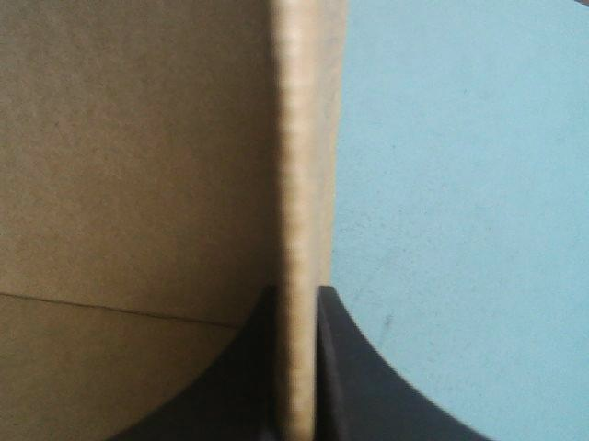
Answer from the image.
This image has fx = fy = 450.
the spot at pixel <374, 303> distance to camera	37cm
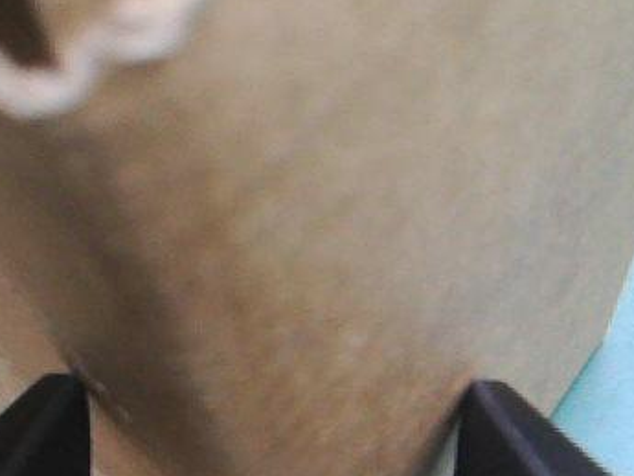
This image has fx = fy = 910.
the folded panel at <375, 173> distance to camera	7cm
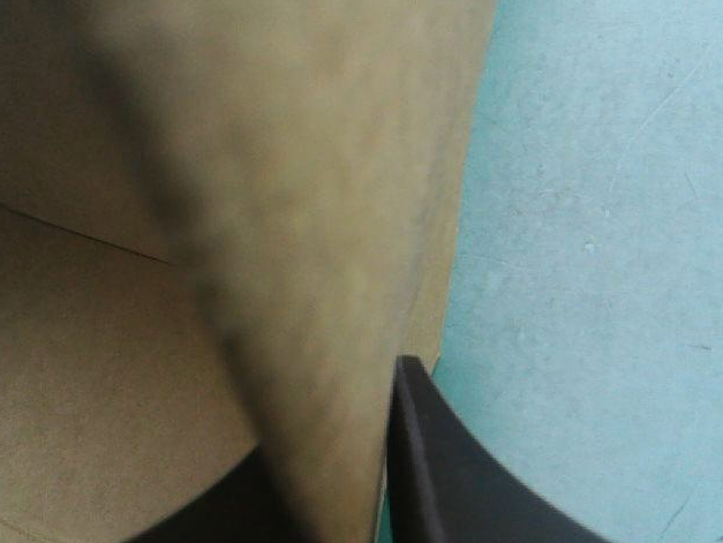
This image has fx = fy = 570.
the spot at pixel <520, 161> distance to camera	23cm
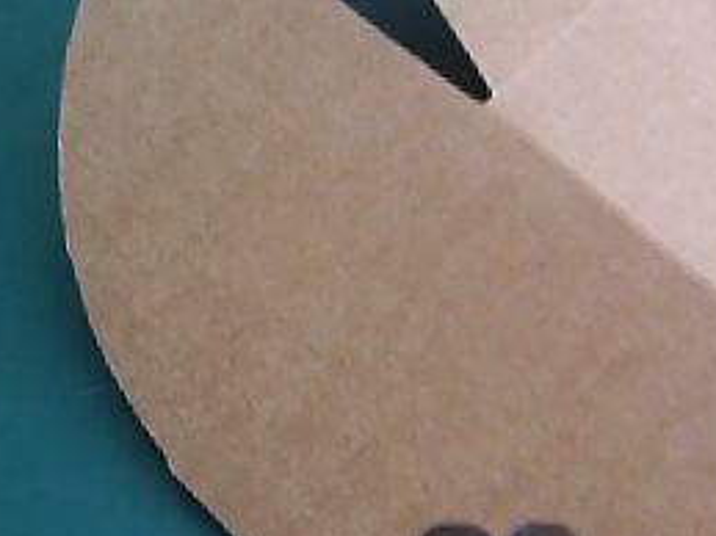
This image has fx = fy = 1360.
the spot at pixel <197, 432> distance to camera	29cm
